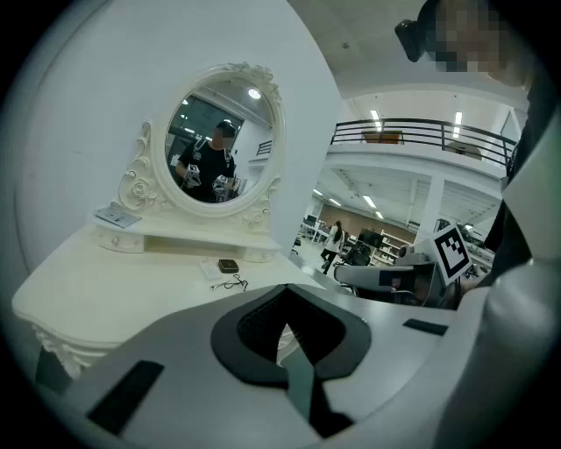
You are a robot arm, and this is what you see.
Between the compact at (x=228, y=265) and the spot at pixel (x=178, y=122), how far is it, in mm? ~572 millimeters
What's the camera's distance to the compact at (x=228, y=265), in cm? I'd estimate 45.6 centimeters.
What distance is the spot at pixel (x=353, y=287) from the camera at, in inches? Roughly 5.7 inches from the viewpoint.
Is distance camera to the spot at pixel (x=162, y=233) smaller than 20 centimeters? nope
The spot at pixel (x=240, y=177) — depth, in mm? 572 millimeters from the camera.
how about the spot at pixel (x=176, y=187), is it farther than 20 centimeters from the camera yep
